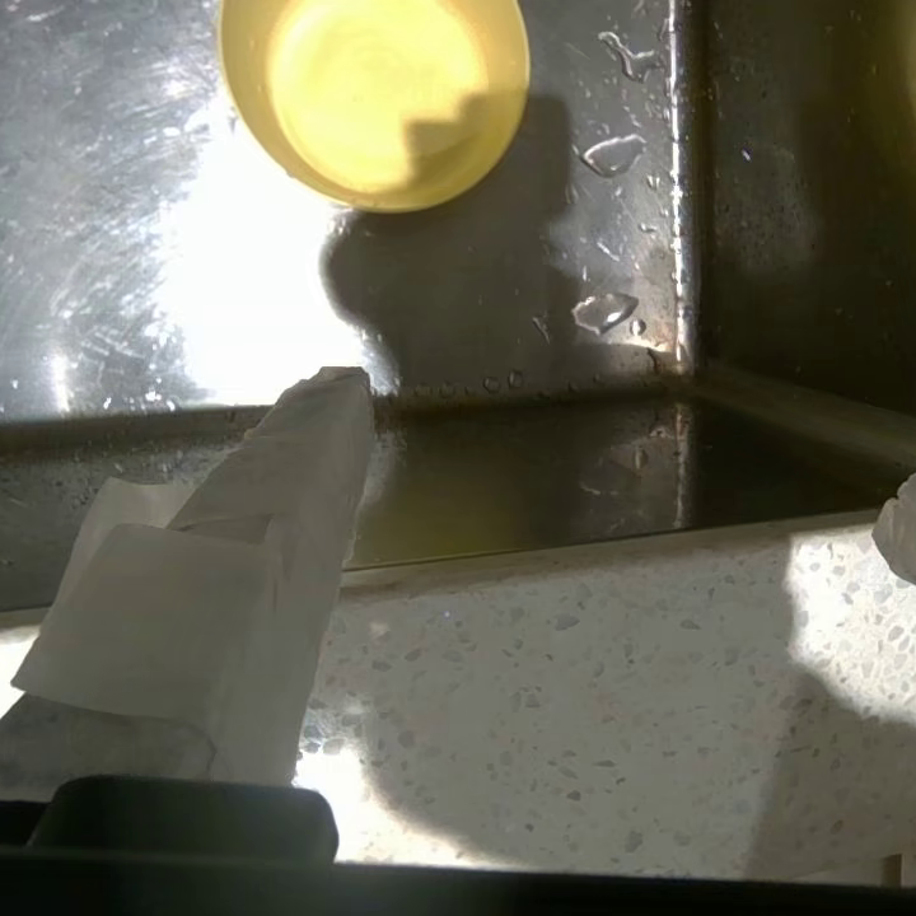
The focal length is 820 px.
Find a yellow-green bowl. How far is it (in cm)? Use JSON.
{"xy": [373, 94], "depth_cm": 36.3}
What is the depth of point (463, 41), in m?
0.37
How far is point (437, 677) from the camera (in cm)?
19.3
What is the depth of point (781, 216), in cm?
33.7
